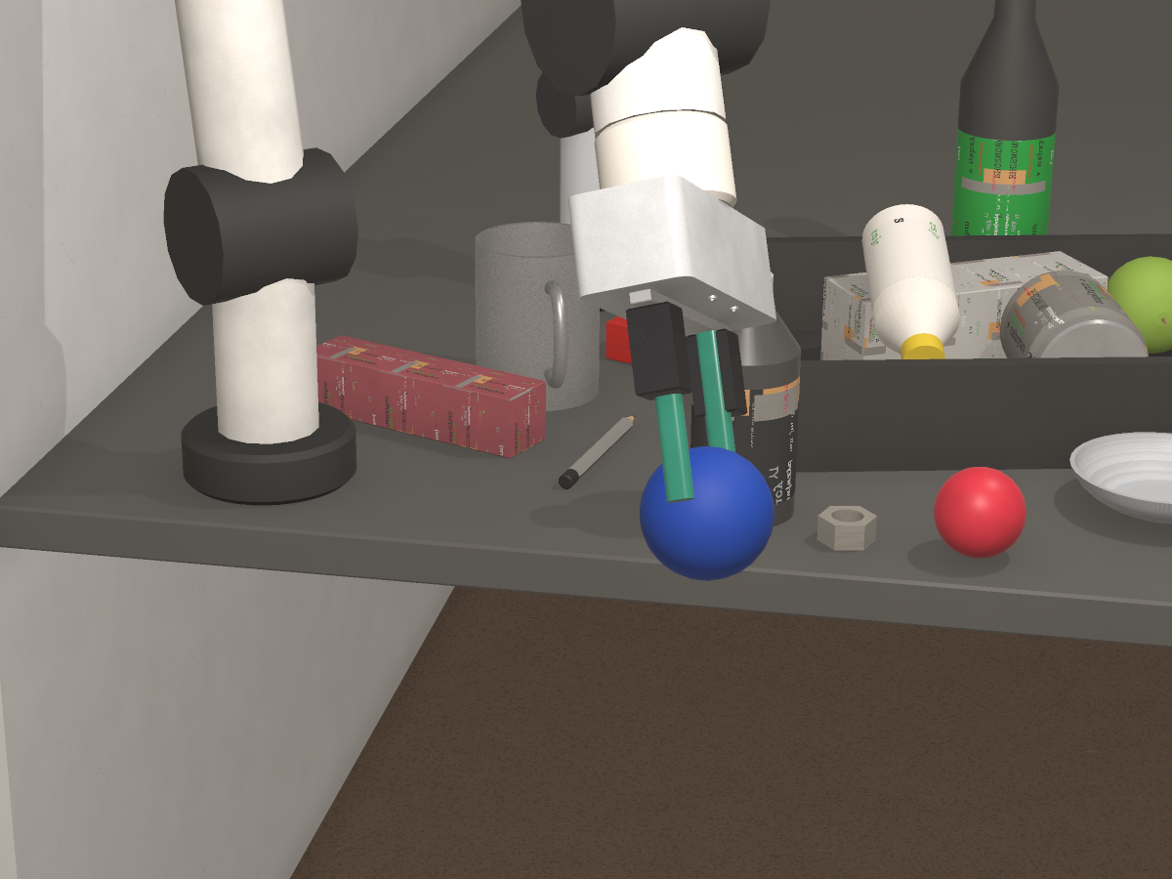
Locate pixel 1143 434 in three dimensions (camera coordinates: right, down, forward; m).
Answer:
(0.374, -0.004, 1.672)

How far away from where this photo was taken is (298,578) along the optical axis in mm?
2329

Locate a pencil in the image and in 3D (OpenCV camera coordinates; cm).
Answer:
(595, 452), at (0.6, 0.9, 168.3)

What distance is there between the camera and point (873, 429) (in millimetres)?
1668

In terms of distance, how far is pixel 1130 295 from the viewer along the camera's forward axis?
1864 millimetres

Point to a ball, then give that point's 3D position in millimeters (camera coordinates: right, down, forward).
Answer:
(980,512), at (240, 44, 1513)

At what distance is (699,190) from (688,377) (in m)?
0.091

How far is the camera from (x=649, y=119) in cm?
123.2

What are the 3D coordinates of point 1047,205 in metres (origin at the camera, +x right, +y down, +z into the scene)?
(0.362, -0.184, 1.953)

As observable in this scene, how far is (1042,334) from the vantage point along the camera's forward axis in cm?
173.0

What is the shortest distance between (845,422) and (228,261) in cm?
42.5

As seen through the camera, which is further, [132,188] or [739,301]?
[132,188]

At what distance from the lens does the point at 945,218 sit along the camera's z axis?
225.1 centimetres

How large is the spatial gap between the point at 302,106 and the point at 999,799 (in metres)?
0.993

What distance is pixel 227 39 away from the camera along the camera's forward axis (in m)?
1.547

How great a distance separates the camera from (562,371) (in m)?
1.737

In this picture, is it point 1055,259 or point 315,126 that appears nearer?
point 1055,259

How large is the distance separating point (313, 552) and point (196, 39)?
33.0 centimetres
